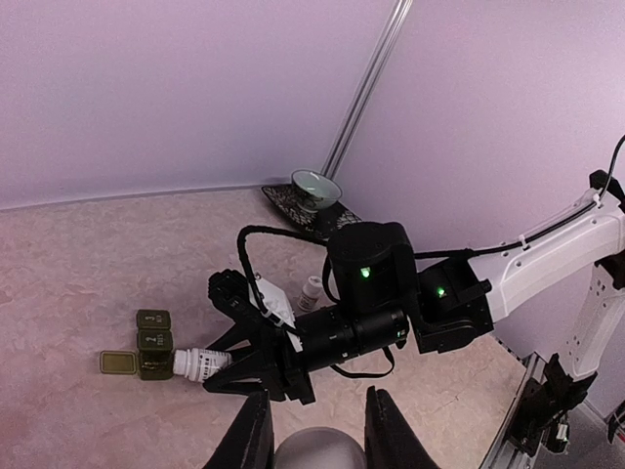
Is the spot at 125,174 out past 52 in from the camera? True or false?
false

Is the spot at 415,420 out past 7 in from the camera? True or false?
true

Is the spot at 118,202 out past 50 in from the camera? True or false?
false

